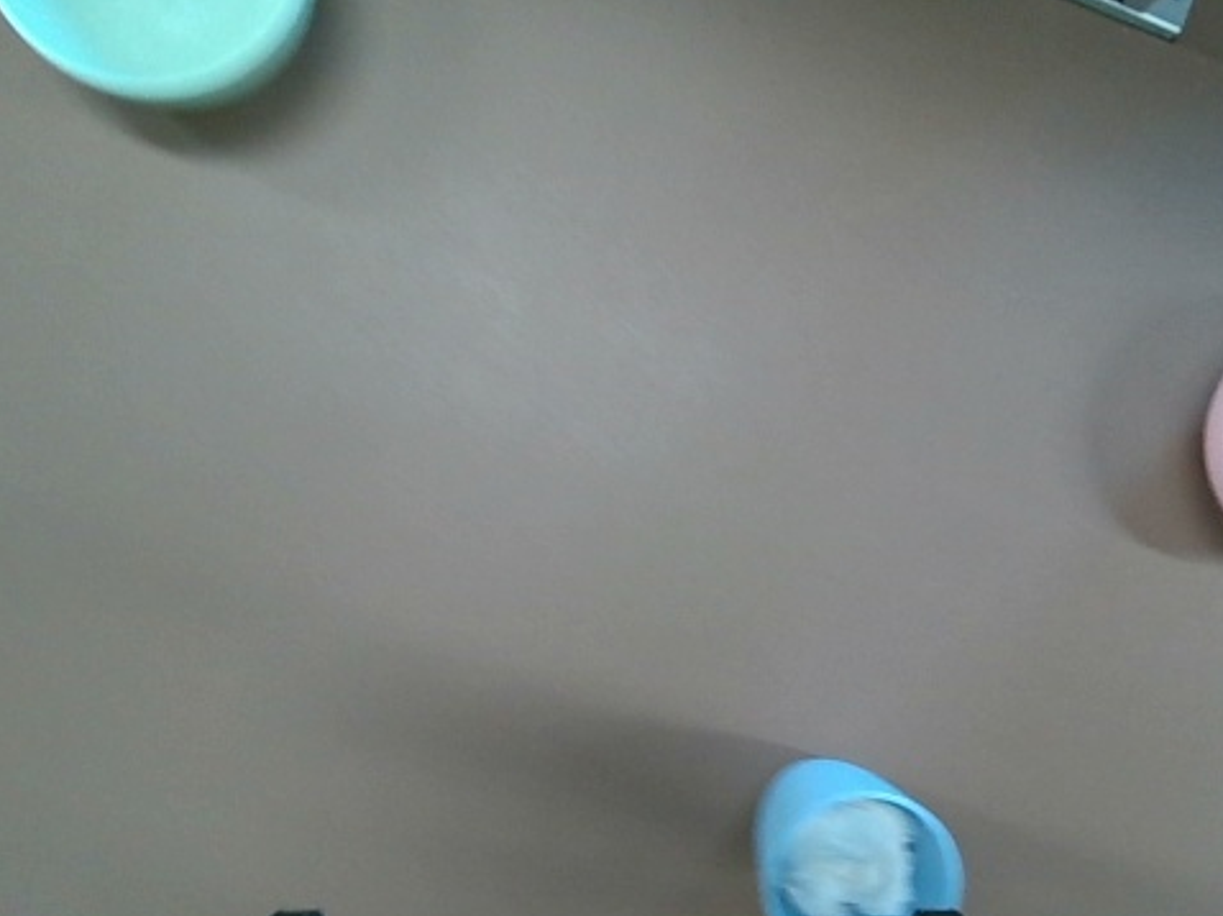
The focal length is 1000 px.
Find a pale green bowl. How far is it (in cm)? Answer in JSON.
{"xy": [167, 19], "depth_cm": 45.3}
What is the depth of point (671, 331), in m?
0.489
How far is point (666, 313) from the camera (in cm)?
48.9
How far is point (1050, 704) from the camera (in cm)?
50.9
